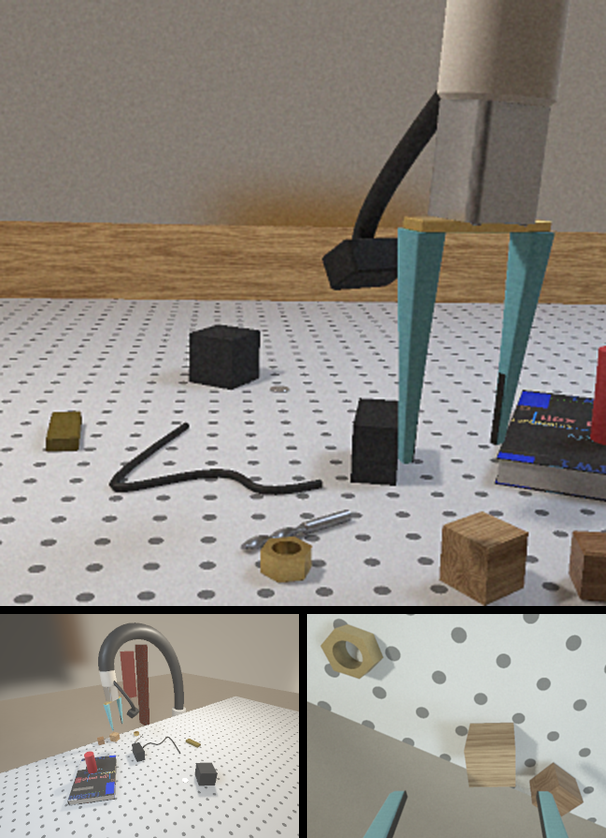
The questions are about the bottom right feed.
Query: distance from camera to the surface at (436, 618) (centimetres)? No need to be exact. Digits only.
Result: 14
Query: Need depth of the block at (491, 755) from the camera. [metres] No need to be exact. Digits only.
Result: 0.15
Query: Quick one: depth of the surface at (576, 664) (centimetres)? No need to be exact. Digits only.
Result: 14
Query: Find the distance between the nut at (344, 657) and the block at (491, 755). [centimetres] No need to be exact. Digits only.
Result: 11
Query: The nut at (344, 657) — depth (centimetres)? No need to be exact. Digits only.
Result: 16
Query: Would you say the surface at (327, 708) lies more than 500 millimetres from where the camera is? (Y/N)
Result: N
